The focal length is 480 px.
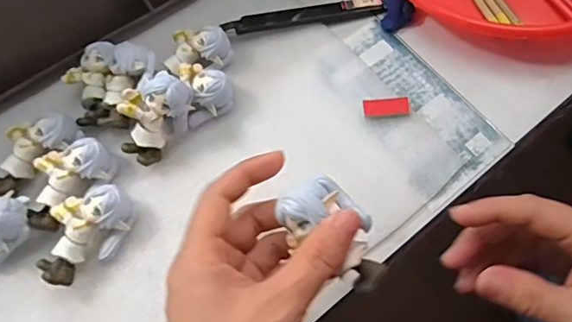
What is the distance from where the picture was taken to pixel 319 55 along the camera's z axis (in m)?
0.387

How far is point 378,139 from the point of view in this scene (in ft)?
1.142

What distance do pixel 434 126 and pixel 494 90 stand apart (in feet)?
0.191

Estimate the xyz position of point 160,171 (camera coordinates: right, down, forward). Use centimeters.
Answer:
(-8.5, 0.5, 37.7)

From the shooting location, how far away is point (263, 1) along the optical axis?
16.71 inches

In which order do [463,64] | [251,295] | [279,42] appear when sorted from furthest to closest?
1. [279,42]
2. [463,64]
3. [251,295]

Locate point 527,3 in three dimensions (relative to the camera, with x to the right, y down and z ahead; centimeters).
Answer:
(20.3, -13.3, 36.6)

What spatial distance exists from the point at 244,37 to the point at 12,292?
228 mm

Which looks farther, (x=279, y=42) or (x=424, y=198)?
(x=279, y=42)

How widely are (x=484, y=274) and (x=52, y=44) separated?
36.0 centimetres

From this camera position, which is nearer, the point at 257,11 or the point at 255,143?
the point at 255,143

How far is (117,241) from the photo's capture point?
355 millimetres

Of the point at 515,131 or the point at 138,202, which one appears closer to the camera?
the point at 515,131

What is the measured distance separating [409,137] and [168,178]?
0.173 metres

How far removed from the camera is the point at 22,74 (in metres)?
0.420

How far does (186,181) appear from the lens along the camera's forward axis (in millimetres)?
369

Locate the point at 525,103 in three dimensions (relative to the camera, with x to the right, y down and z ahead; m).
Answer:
(0.183, -0.043, 0.339)

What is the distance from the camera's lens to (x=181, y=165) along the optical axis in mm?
376

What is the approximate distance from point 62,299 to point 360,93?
0.770 ft

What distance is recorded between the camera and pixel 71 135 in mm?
384

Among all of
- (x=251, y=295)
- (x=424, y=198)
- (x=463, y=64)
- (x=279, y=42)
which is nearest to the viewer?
(x=251, y=295)

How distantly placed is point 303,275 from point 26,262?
227mm

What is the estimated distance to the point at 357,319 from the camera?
0.728m
